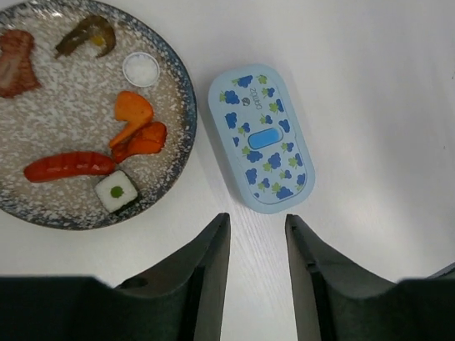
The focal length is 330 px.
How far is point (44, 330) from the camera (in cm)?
3.1
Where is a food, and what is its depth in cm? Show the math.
Location: (81, 162)
Edge pixels: (67, 152), (70, 176)
Apparent size = sqrt((70 - 67)**2 + (176 - 152)**2) = 24 px
Real size ~ 2.8 cm
Distance = focal length * real size / apparent size = 330 * 2.8 / 24 = 38.5 cm
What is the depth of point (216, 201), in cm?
44.1
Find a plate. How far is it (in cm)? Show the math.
Location: (64, 117)
Edge pixels: (96, 2), (96, 228)
Apparent size = 228 - 2 = 226 px
Real size ~ 27.2 cm
Distance = focal length * real size / apparent size = 330 * 27.2 / 226 = 39.7 cm
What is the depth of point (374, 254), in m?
0.505
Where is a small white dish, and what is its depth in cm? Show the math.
Location: (140, 65)
Edge pixels: (122, 69), (159, 69)
Apparent size = 159 - 122 = 37 px
Real size ~ 4.2 cm
Distance = focal length * real size / apparent size = 330 * 4.2 / 37 = 37.5 cm
